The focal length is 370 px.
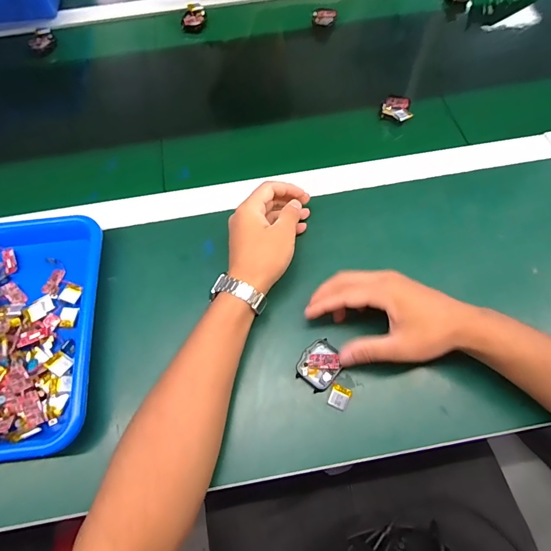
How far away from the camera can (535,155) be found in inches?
19.10

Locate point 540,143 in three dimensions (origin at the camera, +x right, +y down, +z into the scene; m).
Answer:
(0.350, -0.174, 0.489)

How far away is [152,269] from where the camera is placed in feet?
1.439

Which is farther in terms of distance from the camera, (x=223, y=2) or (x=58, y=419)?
(x=223, y=2)

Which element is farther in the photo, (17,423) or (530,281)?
(530,281)

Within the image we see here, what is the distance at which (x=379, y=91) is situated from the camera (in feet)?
3.030

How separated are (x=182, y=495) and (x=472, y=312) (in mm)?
290

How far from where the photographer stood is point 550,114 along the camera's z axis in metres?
0.541

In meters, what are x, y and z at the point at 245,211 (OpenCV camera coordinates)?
(-0.030, -0.064, 0.372)

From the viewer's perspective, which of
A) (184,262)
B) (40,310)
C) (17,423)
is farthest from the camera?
(184,262)

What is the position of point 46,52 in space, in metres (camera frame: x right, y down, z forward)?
(-0.368, -0.357, 0.594)

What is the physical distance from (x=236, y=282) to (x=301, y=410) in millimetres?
140

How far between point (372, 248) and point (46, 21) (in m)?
0.653

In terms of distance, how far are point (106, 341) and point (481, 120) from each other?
2.182 feet

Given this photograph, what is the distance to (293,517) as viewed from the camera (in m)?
0.521

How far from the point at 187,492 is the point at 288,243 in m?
0.235

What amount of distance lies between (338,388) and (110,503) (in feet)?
0.683

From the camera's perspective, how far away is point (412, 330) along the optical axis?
32.3 cm

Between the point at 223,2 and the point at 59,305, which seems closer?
the point at 59,305

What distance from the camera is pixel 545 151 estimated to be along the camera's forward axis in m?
0.481

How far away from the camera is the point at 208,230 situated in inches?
17.94

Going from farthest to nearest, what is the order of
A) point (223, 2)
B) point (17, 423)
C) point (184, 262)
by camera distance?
point (223, 2)
point (184, 262)
point (17, 423)

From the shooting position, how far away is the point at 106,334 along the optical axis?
399mm
